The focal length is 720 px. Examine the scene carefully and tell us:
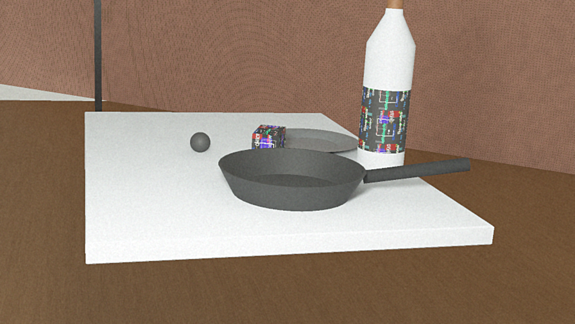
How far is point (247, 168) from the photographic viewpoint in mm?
1236

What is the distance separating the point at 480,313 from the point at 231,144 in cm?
128.2

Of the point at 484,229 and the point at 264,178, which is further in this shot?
the point at 264,178

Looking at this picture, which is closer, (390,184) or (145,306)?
(390,184)

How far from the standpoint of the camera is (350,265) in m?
2.69

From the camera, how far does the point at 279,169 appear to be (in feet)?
4.15

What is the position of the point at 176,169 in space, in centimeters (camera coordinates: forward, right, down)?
(126.8, -19.6, 1.3)

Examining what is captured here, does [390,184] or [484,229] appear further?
[390,184]

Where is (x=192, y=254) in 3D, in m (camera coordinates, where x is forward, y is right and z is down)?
(0.959, -0.127, 0.123)

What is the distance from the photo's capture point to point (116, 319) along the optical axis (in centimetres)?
217.4

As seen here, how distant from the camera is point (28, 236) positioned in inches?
109.23

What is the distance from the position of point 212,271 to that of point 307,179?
54.93 inches

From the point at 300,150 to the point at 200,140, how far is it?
0.21m

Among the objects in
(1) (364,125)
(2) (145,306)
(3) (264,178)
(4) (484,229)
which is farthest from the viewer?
(2) (145,306)

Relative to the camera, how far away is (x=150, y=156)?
52.78 inches

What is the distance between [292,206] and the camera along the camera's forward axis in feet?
3.54

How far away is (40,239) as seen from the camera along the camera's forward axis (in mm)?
2751

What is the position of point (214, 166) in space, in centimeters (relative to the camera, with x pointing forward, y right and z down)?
(129.9, -13.3, 0.9)

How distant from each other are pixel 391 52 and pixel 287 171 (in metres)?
0.28

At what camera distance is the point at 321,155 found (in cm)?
126.5

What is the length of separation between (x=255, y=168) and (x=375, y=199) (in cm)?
21.9

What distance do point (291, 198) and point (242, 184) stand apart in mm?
78

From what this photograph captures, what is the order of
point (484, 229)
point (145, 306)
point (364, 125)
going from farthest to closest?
1. point (145, 306)
2. point (364, 125)
3. point (484, 229)
